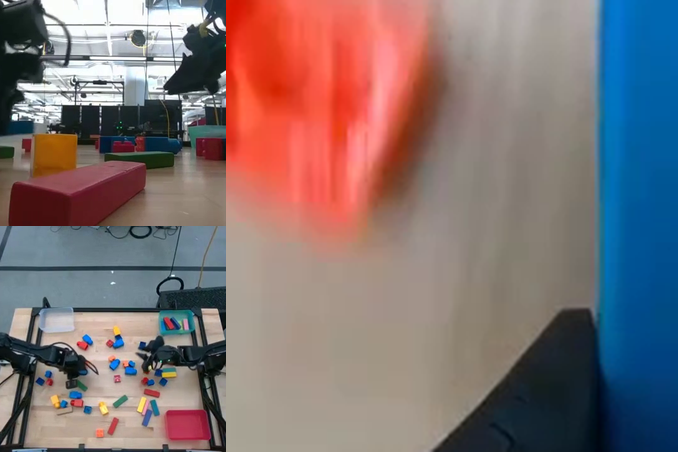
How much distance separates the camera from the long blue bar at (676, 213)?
Around 7.9 cm.
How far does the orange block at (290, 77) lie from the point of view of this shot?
Maybe 11.7 cm.
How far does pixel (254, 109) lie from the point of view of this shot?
Around 11.8 cm.
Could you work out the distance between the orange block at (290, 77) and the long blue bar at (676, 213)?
It's about 6.2 cm.
